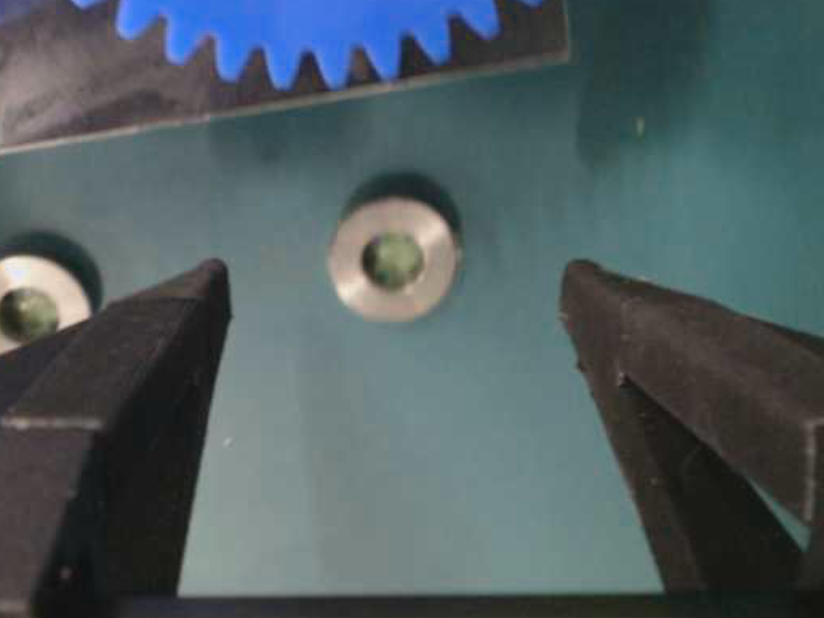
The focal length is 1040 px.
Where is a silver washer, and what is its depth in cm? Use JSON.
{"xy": [396, 258], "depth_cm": 20.5}
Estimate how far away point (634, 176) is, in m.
0.199
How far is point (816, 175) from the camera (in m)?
0.199
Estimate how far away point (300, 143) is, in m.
0.198
